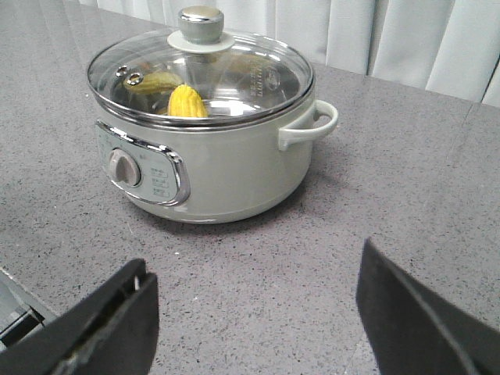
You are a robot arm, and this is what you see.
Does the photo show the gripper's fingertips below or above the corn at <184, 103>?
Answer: Below
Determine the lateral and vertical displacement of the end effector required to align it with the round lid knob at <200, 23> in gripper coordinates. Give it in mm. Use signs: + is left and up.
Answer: (51, 80)
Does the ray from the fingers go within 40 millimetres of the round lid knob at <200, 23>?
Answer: No
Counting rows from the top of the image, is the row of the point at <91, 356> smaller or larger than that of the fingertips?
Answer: Larger
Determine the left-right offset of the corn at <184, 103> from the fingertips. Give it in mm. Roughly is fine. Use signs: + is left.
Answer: 80
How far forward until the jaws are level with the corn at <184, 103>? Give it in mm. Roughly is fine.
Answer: 357
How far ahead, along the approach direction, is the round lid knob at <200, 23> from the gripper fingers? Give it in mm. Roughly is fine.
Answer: 303
